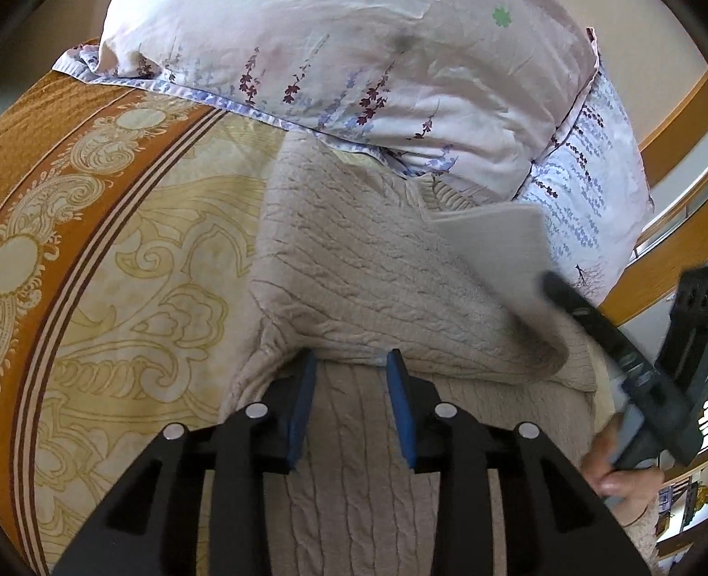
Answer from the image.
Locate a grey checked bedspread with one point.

I don't see the grey checked bedspread anywhere in the frame.

Please report the distance between the lens and the spot at (143, 174). No need to be exact.

128 millimeters

What depth does the camera see the pillows located at (353, 74) at? No need to be exact.

175 millimeters

Which is closer to where the photo was taken from, the spot at (318, 507) or the spot at (235, 429)?

the spot at (235, 429)

Which is farther from the spot the photo was taken from, the knitted sweater located at (353, 266) or the spot at (297, 373)?

the knitted sweater located at (353, 266)

Depth estimate for the patterned bedspread located at (124, 266), please. No need to be exact.

101 millimeters

